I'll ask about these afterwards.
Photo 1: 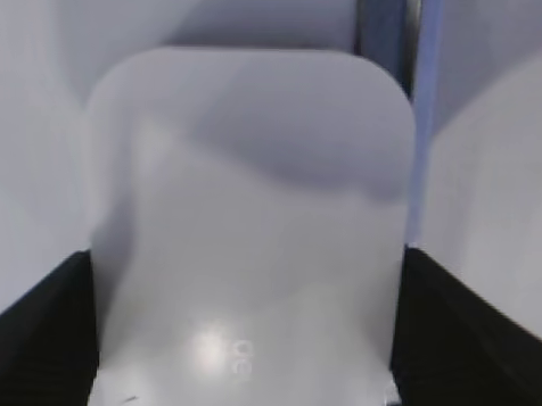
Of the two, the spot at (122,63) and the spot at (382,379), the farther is the spot at (382,379).
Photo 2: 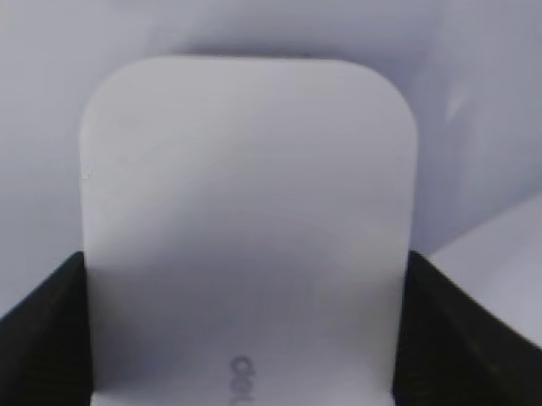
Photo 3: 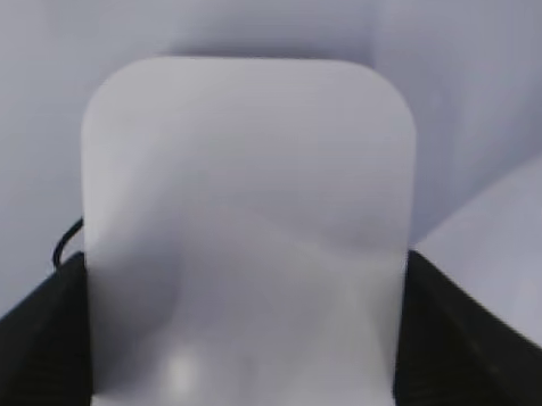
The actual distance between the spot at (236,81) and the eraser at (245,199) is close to 22mm.
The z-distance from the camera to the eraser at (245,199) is 103mm.
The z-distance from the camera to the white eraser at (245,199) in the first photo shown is 108mm.
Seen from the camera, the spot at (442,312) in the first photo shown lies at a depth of 96mm.
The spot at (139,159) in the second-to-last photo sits 99mm from the camera.
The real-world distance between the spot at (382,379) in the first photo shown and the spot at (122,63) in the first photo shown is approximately 85mm.
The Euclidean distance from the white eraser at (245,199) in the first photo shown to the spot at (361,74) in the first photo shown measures 32mm.
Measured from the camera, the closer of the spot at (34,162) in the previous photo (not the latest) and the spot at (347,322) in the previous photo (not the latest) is the spot at (347,322) in the previous photo (not the latest).
